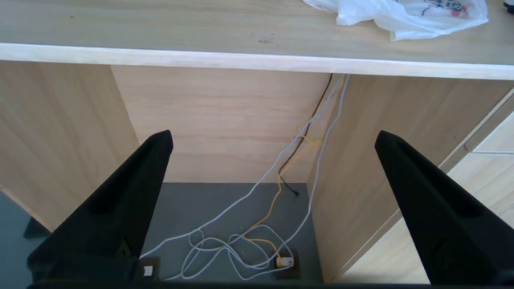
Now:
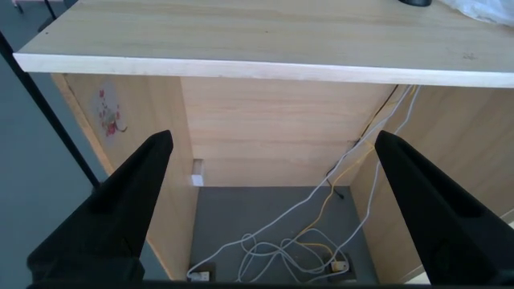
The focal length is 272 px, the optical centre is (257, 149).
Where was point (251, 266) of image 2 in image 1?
[196, 261]
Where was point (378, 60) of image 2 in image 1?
[132, 40]
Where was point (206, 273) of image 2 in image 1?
[150, 267]
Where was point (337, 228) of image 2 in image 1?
[288, 224]
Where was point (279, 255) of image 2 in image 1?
[224, 251]
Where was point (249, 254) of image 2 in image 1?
[195, 248]
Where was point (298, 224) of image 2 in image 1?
[248, 220]
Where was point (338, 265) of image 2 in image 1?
[283, 261]
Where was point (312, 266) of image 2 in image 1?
[256, 262]
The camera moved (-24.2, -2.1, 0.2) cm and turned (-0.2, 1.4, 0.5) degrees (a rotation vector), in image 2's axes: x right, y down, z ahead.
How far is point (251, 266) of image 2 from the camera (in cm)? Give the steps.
In image 1: (196, 261)
Lens distortion: small
With the camera's turn undone = (196, 261) rotated by (0.2, -1.4, -0.5) degrees = (190, 261)
Shift in x = 190 - 251 = -61 px
Pixels from centre = 190 - 257 = -67 px
Depth = (focal length * move right - pixels from centre * move ahead) / shift = (272 * (-24.2) - (-67) * 0.2) / (-61) = (-6582.4 - (-13.4)) / (-61) = -6569 / (-61) = 107.7 cm
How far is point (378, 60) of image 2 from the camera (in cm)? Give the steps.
In image 1: (132, 40)
Lens distortion: small
With the camera's turn undone = (132, 40) rotated by (0.2, -1.4, -0.5) degrees = (123, 39)
Shift in x = 123 - 378 = -255 px
Pixels from centre = 123 - 257 = -134 px
Depth = (focal length * move right - pixels from centre * move ahead) / shift = (272 * (-24.2) - (-134) * 0.2) / (-255) = (-6582.4 - (-26.8)) / (-255) = -6555.6 / (-255) = 25.7 cm
